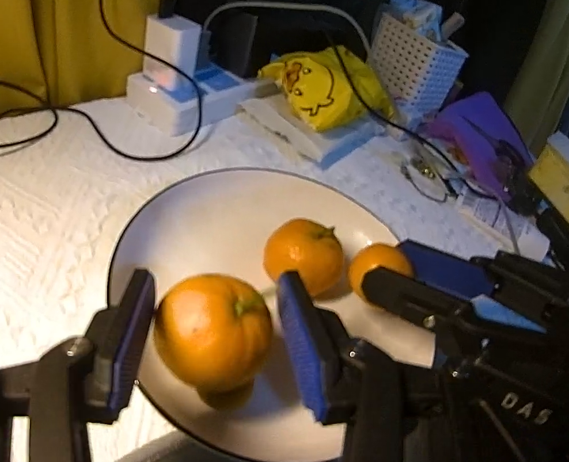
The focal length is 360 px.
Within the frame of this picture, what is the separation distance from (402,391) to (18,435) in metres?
0.153

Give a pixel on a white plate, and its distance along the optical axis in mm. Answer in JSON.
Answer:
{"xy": [216, 201], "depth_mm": 212}

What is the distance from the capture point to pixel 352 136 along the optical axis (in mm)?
322

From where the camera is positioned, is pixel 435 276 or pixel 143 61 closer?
pixel 435 276

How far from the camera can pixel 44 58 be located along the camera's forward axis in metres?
0.212

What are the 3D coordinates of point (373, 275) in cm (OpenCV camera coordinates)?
(4.1, 2.0, 15.6)

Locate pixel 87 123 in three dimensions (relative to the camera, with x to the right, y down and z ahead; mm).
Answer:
(-159, -87, 246)

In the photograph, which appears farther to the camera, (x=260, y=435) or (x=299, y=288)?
(x=260, y=435)

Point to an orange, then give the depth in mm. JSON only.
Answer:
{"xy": [213, 331], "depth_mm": 105}

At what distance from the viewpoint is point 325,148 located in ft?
0.958

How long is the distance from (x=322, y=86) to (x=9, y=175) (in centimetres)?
26.0

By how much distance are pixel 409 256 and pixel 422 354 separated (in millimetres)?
54

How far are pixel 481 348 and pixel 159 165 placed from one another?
22.9cm

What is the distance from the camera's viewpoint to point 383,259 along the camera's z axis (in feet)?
0.539

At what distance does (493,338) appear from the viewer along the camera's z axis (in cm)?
11.1

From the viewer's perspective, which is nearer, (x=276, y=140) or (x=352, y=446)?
(x=352, y=446)

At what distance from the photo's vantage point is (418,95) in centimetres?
38.8

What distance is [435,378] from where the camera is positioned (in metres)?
0.080

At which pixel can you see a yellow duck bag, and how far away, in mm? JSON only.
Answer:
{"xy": [322, 86], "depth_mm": 286}

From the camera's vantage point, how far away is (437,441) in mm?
65

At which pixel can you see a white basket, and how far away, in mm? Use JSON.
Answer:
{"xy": [417, 63], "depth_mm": 362}
